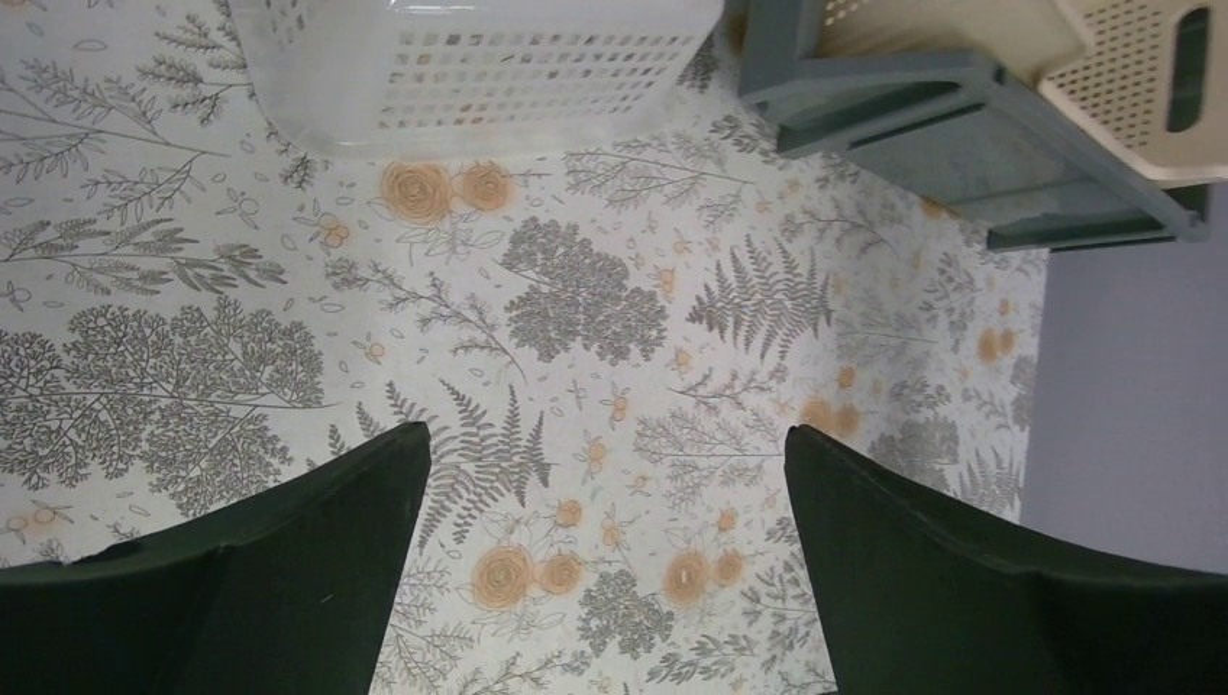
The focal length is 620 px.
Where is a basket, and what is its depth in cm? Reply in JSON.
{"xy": [411, 80], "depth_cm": 28.7}
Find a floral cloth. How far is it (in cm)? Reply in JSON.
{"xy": [637, 300], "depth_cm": 43.1}
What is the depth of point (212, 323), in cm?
30.2
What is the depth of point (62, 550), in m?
0.275
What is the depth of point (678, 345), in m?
0.451
